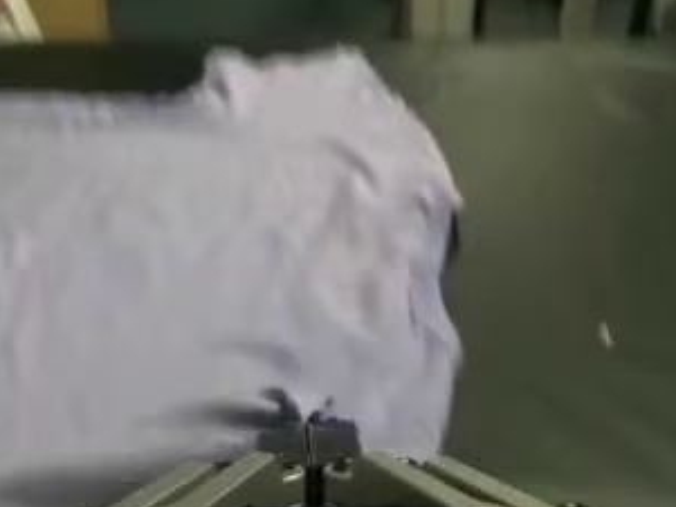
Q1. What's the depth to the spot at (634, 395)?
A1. 34.8 cm.

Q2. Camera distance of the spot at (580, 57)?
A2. 67.2 cm.

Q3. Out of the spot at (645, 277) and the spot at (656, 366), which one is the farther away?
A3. The spot at (645, 277).

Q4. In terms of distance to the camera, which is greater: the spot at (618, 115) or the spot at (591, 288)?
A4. The spot at (618, 115).

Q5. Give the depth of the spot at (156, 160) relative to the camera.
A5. 51.5 cm.

